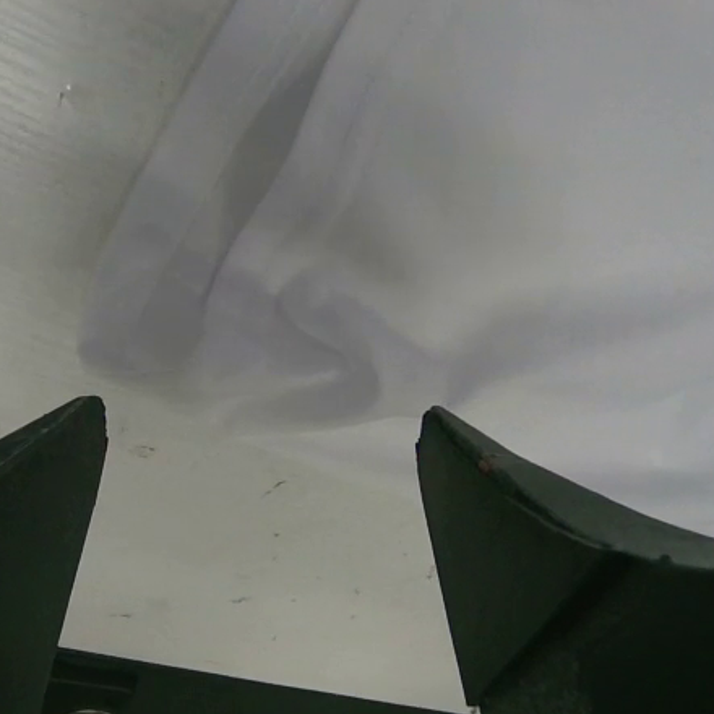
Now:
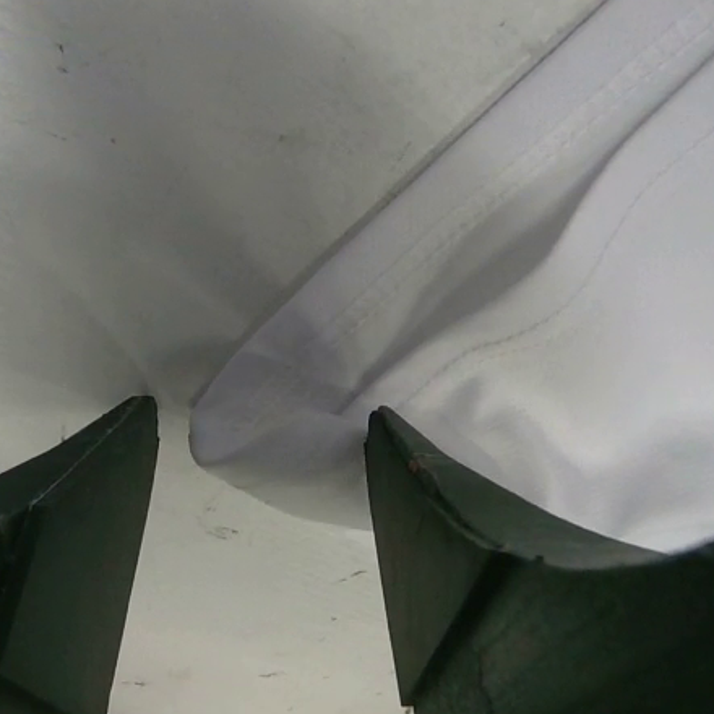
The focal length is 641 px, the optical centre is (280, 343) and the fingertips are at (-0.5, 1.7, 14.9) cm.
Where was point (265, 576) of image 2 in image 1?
[196, 494]
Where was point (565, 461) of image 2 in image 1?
[410, 345]
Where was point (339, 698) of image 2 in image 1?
[317, 624]
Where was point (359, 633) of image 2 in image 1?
[307, 550]
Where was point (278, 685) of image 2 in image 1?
[252, 611]
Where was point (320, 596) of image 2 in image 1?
[255, 512]
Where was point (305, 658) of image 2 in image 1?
[267, 580]
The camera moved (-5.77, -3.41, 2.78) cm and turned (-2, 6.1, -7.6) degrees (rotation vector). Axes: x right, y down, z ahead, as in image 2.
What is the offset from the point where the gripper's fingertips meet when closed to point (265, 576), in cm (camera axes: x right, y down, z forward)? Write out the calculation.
Same point in image 1: (196, 494)
Lens distortion: small
With the camera's turn undone = (196, 494) rotated by (2, -6.1, 7.6) degrees = (108, 456)
Shift in x = 108 - 265 = -157 px
Pixels from centre = 108 - 280 = -172 px
Depth = (focal length * move right - pixels from centre * move ahead) / shift = (641 * (-5.77) - (-172) * 2.78) / (-157) = (-3698.57 - (-478.16)) / (-157) = -3220.41 / (-157) = 20.5 cm
Right of the camera = (x - centre x) * depth / focal length = (265 - 280) * 20.5 / 641 = -0.5 cm
Down from the camera = (y - centre y) * depth / focal length = (576 - 343) * 20.5 / 641 = 7.5 cm
From the fingertips = (right, down, depth) - fingertips = (-0.5, 7.5, 20.5) - (-0.5, 1.7, 14.9) = (0.0, 5.8, 5.6) cm
Would closing now pinch that exact spot? no
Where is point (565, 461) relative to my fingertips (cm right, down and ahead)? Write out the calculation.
Same point in image 1: (410, 345)
Lens distortion: small
With the camera's turn undone = (410, 345) rotated by (2, -6.1, 7.6) degrees = (340, 335)
Shift in x = 340 - 565 = -225 px
Pixels from centre = 340 - 280 = 60 px
Depth = (focal length * move right - pixels from centre * move ahead) / shift = (641 * (-5.77) - 60 * 2.78) / (-225) = (-3698.57 - 166.8) / (-225) = -3865.37 / (-225) = 17.2 cm
Right of the camera = (x - centre x) * depth / focal length = (565 - 280) * 17.2 / 641 = 7.6 cm
Down from the camera = (y - centre y) * depth / focal length = (461 - 343) * 17.2 / 641 = 3.2 cm
From the fingertips = (right, down, depth) - fingertips = (7.6, 3.2, 17.2) - (-0.5, 1.7, 14.9) = (8.1, 1.5, 2.3) cm
Would closing now pinch that exact spot? no
